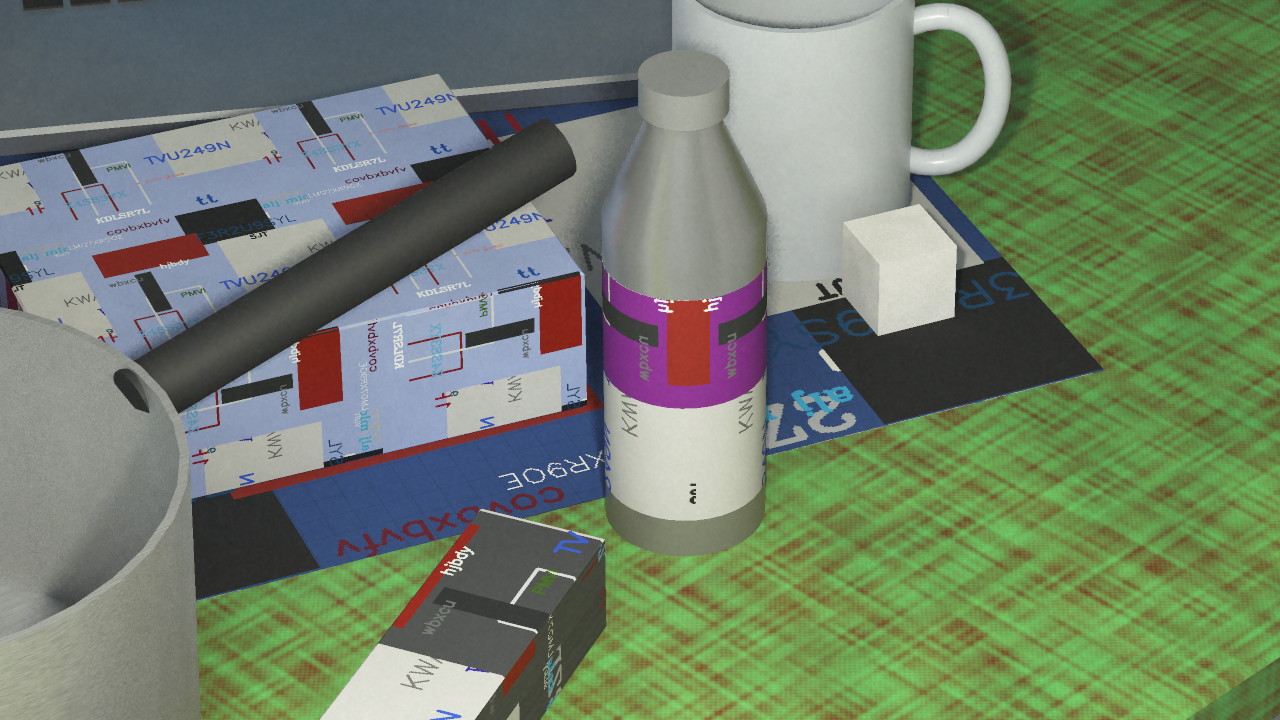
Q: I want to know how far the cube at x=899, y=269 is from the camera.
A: 1.74 metres
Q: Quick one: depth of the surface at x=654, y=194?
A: 1.57 metres
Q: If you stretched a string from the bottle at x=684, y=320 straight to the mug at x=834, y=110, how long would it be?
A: 0.18 metres
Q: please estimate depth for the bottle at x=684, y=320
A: 1.58 metres
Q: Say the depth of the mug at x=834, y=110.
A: 1.74 metres
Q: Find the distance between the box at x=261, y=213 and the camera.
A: 1.71 metres
